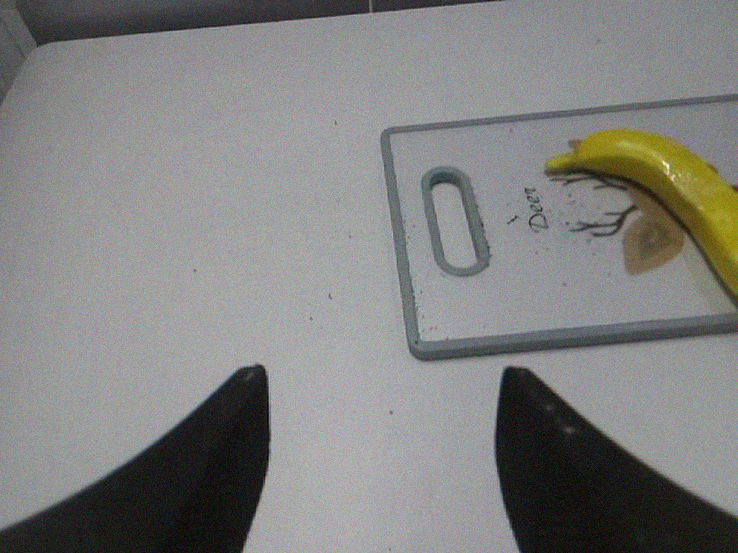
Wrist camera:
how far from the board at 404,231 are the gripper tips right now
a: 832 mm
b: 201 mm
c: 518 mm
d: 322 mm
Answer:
d
